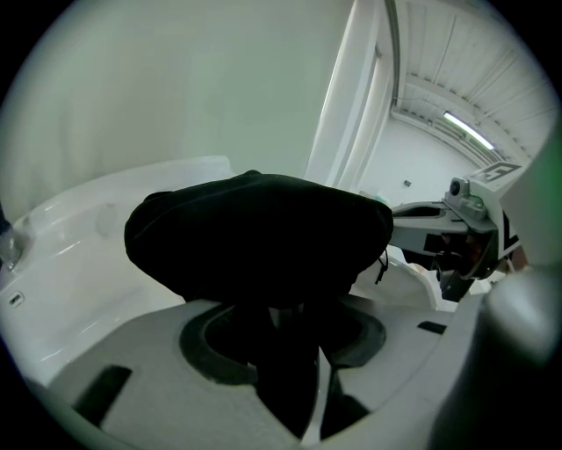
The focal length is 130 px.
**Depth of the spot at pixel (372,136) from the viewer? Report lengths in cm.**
191.9 cm

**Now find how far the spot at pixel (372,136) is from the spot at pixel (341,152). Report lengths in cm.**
191.5 cm

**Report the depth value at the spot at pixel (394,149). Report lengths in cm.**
243.8 cm

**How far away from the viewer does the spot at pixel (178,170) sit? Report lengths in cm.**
22.5 cm

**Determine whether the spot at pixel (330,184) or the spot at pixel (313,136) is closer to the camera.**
The spot at pixel (313,136)

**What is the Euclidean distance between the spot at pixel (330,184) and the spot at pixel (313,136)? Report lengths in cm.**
42.9 cm

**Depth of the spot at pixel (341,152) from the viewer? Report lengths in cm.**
92.3 cm

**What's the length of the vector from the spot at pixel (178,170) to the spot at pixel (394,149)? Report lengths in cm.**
414.4 cm

